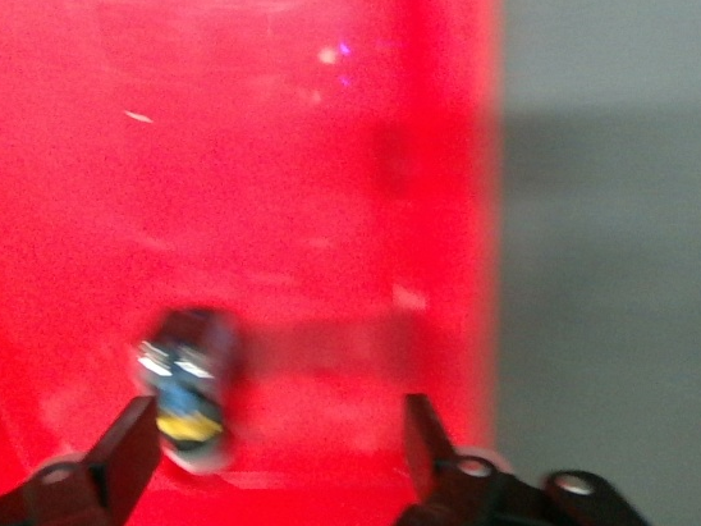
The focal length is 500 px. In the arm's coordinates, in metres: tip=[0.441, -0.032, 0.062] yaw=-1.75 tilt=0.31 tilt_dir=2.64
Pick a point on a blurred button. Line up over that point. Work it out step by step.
Blurred button: at (189, 387)
Where the gripper would land: (305, 329)
Error right in the image ≈ -0.045 m
Error up in the image ≈ -0.012 m
Image right, in the arm's axes = (cos(yaw), sin(yaw)) = (cos(-1.75), sin(-1.75)) = (-0.178, -0.984)
Image up, in the arm's axes = (-sin(yaw), cos(yaw)) = (0.984, -0.178)
Move = error right × image right + error up × image up = -0.045 × (-0.178, -0.984) + (-0.012) × (0.984, -0.178) = (-0.004, 0.046) m
New position = tip + move = (0.441, -0.032) + (-0.004, 0.046) = (0.437, 0.014) m
Length of the move = √((-0.004)² + 0.046²) = 0.046 m
Lined up already (within 0.02 m)? 0.046 ≥ 0.02, so no
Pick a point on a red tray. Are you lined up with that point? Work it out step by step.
Red tray: at (322, 127)
Where the gripper would land: (305, 329)
Error right in the image ≈ 0.010 m
Error up in the image ≈ 0.090 m
Image right, in the arm's axes = (cos(yaw), sin(yaw)) = (cos(-1.75), sin(-1.75)) = (-0.178, -0.984)
Image up, in the arm's axes = (-sin(yaw), cos(yaw)) = (0.984, -0.178)
Move = error right × image right + error up × image up = 0.010 × (-0.178, -0.984) + 0.090 × (0.984, -0.178) = (0.087, -0.026) m
New position = tip + move = (0.441, -0.032) + (0.087, -0.026) = (0.528, -0.058) m
Length of the move = √(0.087² + (-0.026)²) = 0.091 m
Lined up (within 0.02 m)? 0.091 ≥ 0.02, so no
